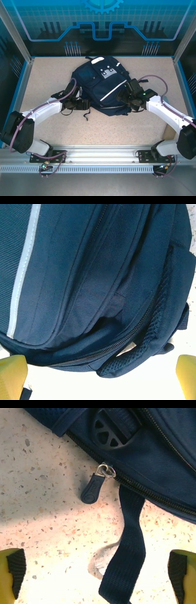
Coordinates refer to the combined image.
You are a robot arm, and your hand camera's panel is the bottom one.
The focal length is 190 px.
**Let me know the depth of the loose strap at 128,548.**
0.151 m

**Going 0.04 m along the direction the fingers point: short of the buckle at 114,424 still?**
yes

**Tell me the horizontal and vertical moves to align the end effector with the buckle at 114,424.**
0.011 m right and 0.057 m up

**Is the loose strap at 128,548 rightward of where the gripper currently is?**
yes

